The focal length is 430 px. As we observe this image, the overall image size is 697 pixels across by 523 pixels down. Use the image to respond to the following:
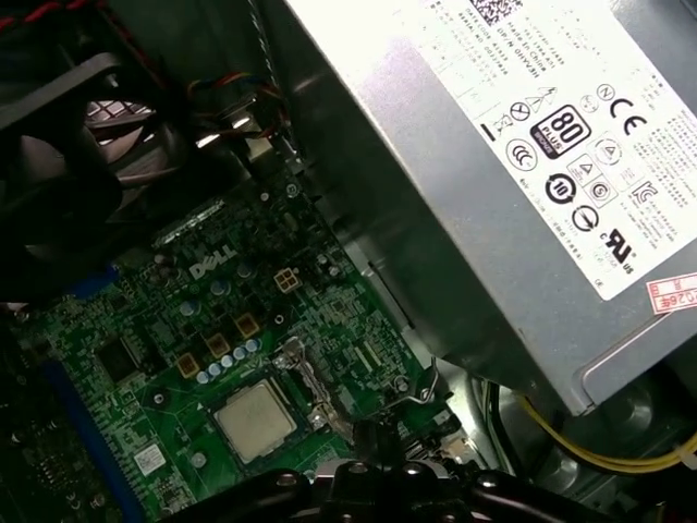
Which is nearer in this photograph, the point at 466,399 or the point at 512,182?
the point at 512,182

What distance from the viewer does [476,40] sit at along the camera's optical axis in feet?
0.32

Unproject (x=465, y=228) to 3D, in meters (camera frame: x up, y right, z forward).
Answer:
(0.008, 0.025, 0.093)

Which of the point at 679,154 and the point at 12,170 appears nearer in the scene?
the point at 679,154

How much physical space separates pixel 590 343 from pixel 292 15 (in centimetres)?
10.0

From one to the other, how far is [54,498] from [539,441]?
0.765ft

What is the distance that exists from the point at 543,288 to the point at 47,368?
0.780 feet

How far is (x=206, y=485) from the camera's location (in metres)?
0.22

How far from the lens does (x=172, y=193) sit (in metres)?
0.18

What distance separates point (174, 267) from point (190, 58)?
11.5 centimetres

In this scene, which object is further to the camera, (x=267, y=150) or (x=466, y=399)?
(x=466, y=399)

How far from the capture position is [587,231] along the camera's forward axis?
9.2 cm

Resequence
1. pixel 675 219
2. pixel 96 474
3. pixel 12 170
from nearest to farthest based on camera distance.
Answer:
pixel 675 219 → pixel 12 170 → pixel 96 474

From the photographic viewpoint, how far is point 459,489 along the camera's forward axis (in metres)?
0.11

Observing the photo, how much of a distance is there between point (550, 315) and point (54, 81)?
0.394 feet

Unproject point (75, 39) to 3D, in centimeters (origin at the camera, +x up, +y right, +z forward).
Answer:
(5.3, -6.4, 10.0)

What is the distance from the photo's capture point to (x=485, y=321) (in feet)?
0.35

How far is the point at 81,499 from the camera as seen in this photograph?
0.19m

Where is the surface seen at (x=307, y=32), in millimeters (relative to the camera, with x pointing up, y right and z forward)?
(54, -10, 99)

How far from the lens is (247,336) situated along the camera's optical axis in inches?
8.71

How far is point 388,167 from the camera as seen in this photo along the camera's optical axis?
103 mm

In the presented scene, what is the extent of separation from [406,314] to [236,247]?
0.10 metres

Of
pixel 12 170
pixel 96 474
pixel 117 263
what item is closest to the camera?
pixel 12 170
